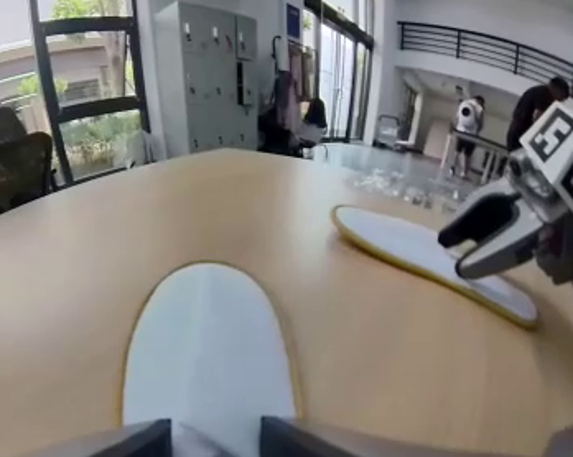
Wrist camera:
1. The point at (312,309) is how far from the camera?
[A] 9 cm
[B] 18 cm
B
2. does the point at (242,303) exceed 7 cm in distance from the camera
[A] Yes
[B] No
A
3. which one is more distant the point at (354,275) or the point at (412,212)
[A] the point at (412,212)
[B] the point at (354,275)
A
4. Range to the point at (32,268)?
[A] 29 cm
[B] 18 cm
B
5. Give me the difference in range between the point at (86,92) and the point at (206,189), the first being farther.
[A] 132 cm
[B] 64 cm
A
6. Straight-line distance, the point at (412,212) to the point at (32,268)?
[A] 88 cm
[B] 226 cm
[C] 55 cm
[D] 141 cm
C
